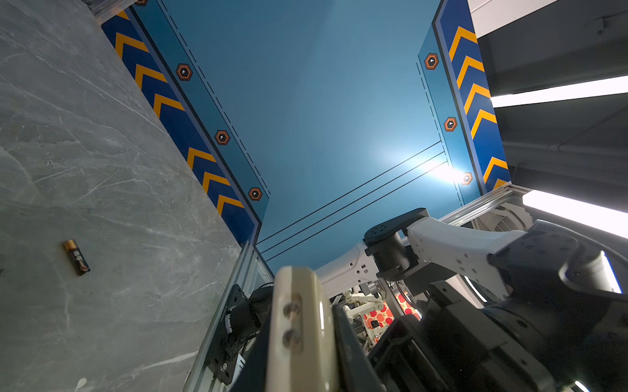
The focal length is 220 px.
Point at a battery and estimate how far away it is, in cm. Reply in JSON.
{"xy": [73, 251], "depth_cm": 27.0}
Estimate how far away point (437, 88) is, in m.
0.690
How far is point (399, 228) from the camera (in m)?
0.413
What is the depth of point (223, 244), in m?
0.615
